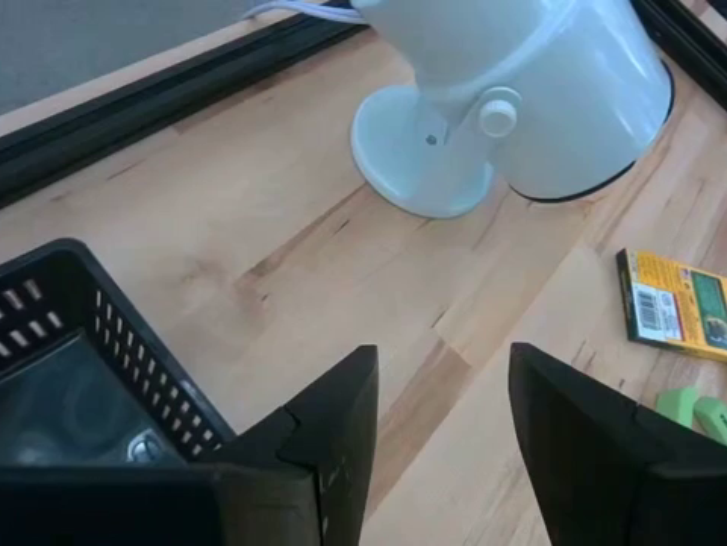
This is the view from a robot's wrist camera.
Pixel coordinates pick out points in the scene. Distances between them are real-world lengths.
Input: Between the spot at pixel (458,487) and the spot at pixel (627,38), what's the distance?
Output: 9.4 in.
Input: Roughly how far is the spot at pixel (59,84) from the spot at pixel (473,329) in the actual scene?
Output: 52.3 in.
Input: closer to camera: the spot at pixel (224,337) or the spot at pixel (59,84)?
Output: The spot at pixel (224,337).
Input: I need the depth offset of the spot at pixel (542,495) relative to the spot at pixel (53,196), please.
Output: -6.7 in.
